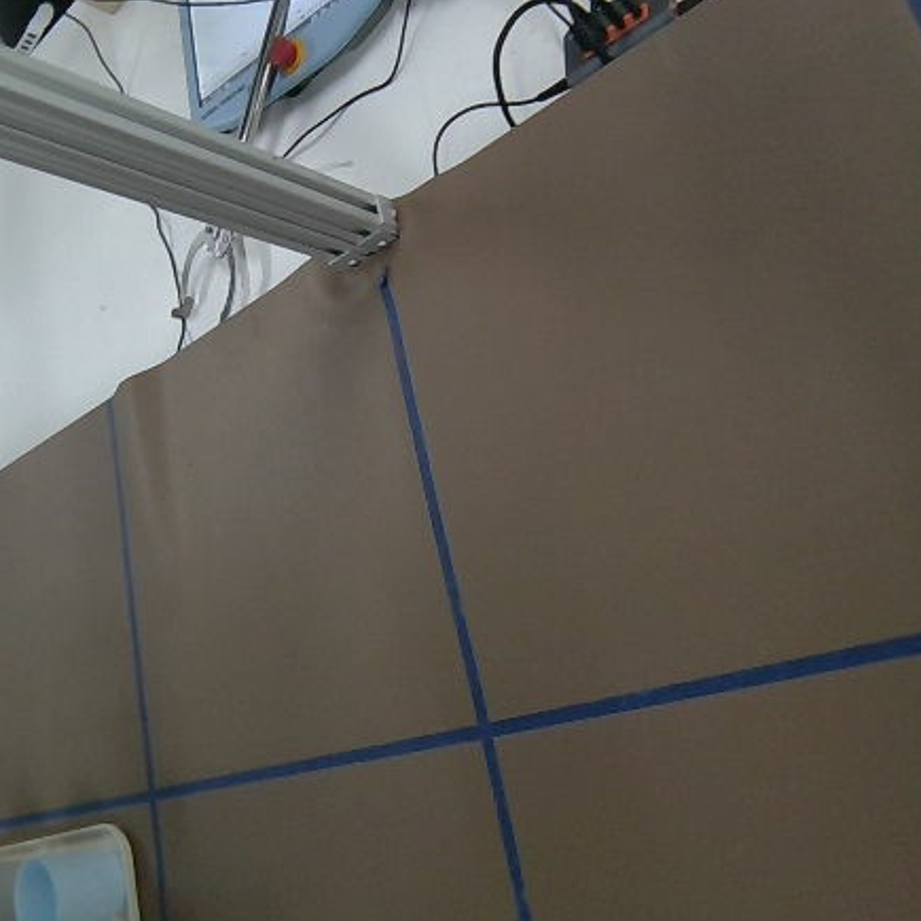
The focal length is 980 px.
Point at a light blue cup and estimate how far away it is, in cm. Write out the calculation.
Pixel: (81, 883)
Edges: (15, 886), (125, 886)
Size in the image = 125 - 15 = 110 px
True size: about 9.8 cm
Depth = focal length * true size / size in the image = 980 * 9.8 / 110 = 87.3 cm
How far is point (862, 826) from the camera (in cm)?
49.6
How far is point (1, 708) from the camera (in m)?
1.11
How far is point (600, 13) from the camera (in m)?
0.73
